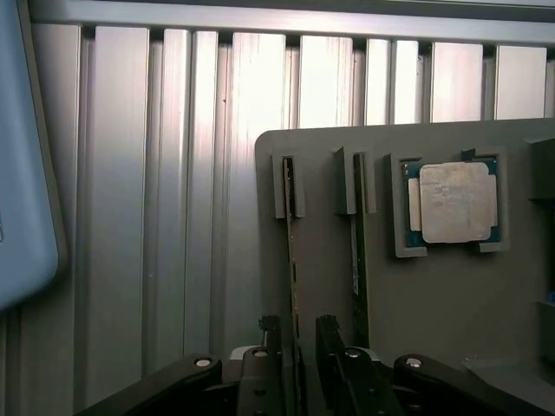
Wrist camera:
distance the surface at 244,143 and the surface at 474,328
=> About 0.173 meters.
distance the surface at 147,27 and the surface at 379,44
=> About 0.137 meters.
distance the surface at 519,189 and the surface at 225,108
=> About 0.179 meters.
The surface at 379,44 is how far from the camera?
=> About 0.202 meters.
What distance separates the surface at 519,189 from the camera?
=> About 0.198 meters.
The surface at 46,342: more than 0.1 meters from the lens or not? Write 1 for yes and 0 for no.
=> 1
